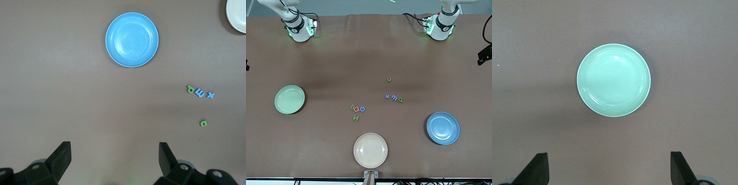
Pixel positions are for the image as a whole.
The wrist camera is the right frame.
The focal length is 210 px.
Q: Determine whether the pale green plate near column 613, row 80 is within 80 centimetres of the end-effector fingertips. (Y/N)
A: Y
